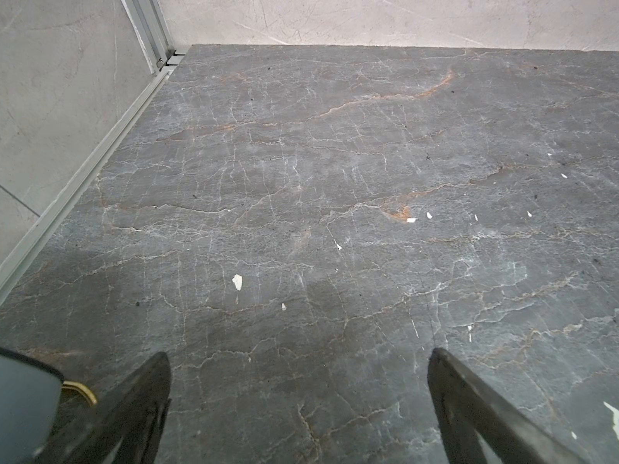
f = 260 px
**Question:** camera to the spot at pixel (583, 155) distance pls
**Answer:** 231 mm or so.

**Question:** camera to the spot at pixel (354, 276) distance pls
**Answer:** 171 mm or so.

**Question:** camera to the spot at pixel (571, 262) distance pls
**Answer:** 176 mm or so.

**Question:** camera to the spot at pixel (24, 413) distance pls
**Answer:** 88 mm or so.

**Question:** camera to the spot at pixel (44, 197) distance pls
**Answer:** 253 mm or so.

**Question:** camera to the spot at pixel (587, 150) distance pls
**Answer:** 234 mm or so.

